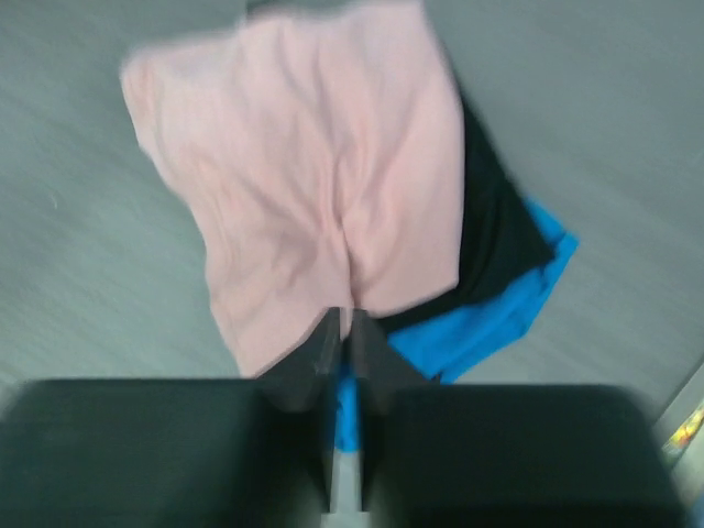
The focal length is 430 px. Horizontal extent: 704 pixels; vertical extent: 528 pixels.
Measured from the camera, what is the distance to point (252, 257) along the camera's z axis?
29.0 centimetres

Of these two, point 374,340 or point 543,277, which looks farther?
point 543,277

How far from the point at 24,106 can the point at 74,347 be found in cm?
21.1

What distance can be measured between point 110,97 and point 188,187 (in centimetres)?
14.0

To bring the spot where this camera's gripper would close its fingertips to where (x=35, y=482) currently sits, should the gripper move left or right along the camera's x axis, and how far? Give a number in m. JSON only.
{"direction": "left", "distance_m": 0.020}

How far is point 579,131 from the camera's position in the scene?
1.189ft

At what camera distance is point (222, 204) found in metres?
0.29

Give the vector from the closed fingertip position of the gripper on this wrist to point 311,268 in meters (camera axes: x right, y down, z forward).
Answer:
(-0.025, -0.014, 0.139)

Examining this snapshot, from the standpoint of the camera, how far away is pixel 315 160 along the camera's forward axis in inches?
11.39

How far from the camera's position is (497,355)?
0.35 meters

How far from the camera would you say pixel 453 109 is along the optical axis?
30.0 centimetres

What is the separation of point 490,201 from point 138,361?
1.004 feet

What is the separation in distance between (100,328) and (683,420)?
473 millimetres

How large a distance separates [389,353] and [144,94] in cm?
31.3

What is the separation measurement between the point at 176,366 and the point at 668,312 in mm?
410

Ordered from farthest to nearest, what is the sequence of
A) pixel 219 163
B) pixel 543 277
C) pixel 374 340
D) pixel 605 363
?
pixel 605 363, pixel 543 277, pixel 219 163, pixel 374 340

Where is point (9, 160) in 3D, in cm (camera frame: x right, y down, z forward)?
(-29.4, -8.8, 36.4)

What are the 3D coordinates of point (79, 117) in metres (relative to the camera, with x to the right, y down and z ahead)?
(-0.235, -0.126, 0.366)

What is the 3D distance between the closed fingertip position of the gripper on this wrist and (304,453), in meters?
0.10

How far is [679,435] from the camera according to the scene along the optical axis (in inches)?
13.00

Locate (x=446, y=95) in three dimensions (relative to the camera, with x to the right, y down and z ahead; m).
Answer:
(0.065, -0.119, 0.303)

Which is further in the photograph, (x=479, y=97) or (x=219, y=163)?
(x=479, y=97)

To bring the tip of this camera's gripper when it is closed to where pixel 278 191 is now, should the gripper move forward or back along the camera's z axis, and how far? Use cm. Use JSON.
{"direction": "forward", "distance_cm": 14.2}

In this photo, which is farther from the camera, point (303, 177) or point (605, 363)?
point (605, 363)

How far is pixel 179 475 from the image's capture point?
30mm

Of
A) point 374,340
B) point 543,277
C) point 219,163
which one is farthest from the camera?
point 543,277

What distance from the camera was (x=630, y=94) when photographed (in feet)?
1.19
